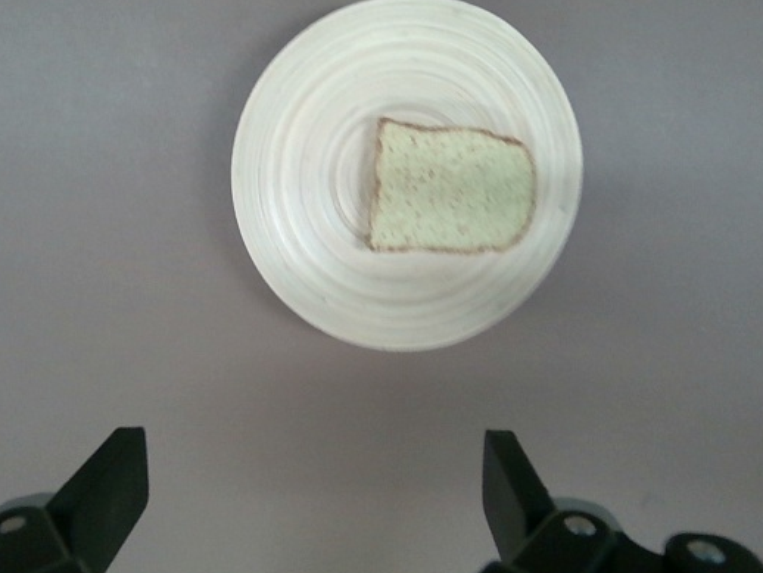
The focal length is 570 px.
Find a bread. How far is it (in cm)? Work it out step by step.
Position in the image: (455, 189)
Endpoints: (375, 184), (533, 199)
Size in the image = √((533 - 375)² + (199 - 184)²) = 159 px
True size ≈ 13.9 cm
Distance from the camera = focal length × true size / size in the image = 570 × 13.9 / 159 = 49.8 cm
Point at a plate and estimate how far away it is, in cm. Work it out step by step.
Position in the image: (429, 61)
Endpoints: (280, 298), (532, 46)
Size in the image = √((532 - 280)² + (298 - 46)²) = 356 px
True size ≈ 30.2 cm
Distance from the camera = focal length × true size / size in the image = 570 × 30.2 / 356 = 48.4 cm
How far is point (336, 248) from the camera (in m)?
0.518
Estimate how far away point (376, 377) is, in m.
0.566
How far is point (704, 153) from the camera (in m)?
0.556
